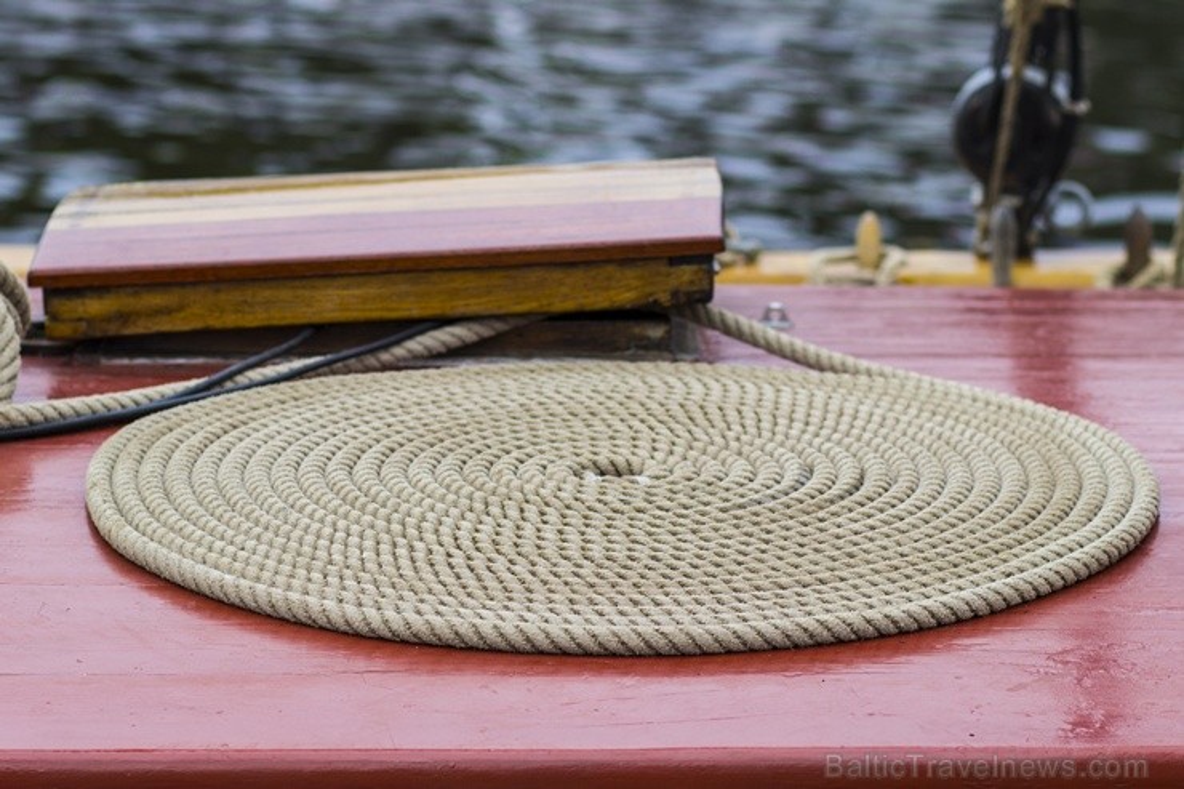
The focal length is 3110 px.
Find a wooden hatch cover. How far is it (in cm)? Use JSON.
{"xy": [380, 245], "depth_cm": 225.3}
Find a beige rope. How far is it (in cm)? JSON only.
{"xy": [623, 498], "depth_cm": 186.8}
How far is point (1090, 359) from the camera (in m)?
2.308
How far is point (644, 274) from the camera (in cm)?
223.8
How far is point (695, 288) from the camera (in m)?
2.238
